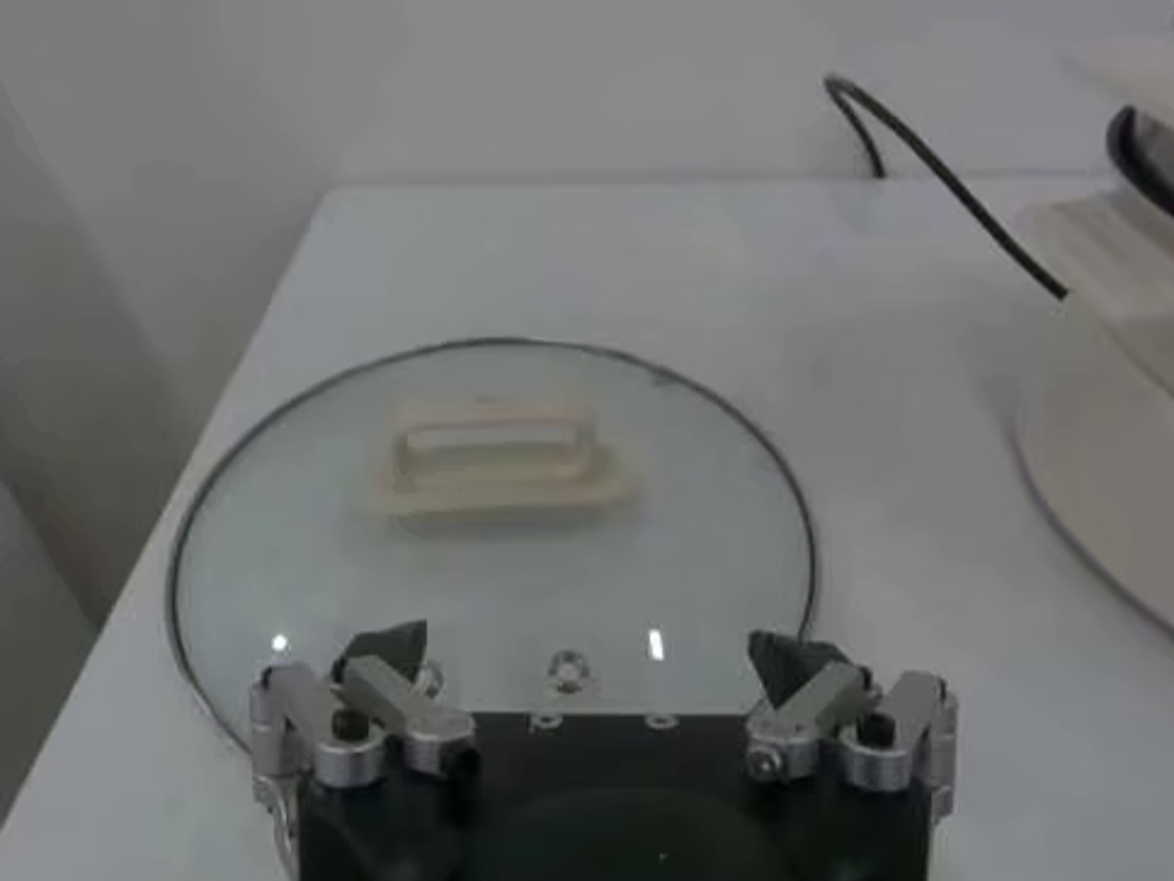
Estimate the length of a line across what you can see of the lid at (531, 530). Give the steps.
True span ≈ 27.8 cm
Edge pixels: (176, 551), (806, 514)
Apparent span = √((806 − 176)² + (551 − 514)²) = 631 px
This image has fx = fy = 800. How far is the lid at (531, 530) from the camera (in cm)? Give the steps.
Distance = focal length × true span ÷ apparent span = 800 × 27.8 ÷ 631 = 35.2 cm
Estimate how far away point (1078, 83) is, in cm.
60.1
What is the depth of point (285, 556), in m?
0.341
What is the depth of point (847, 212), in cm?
59.3
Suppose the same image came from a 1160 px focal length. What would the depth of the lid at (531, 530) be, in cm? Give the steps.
Distance = focal length × true span ÷ apparent span = 1160 × 27.8 ÷ 631 = 51.1 cm
